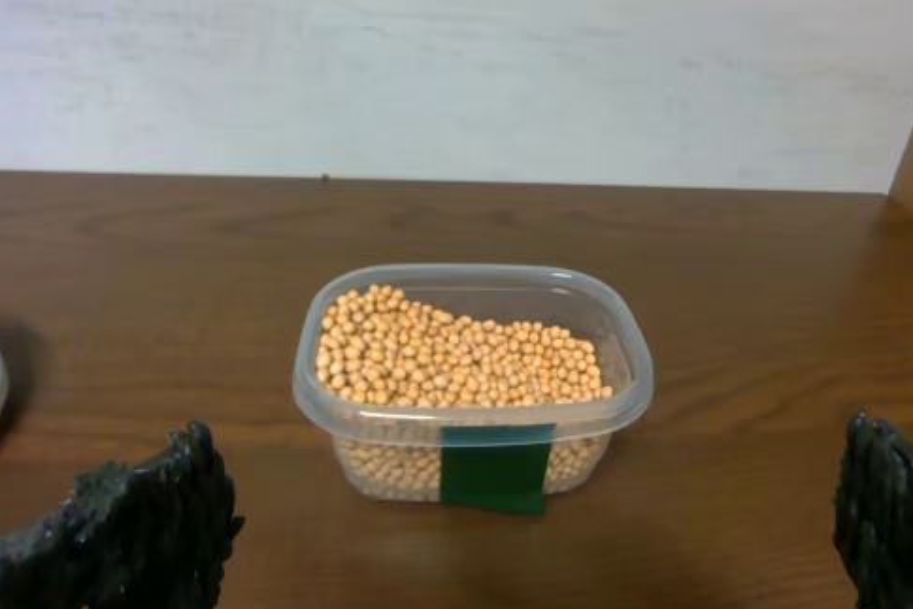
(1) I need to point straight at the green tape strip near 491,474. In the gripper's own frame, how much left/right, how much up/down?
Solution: 14 millimetres left and 120 millimetres down
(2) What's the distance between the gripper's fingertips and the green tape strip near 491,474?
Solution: 181 millimetres
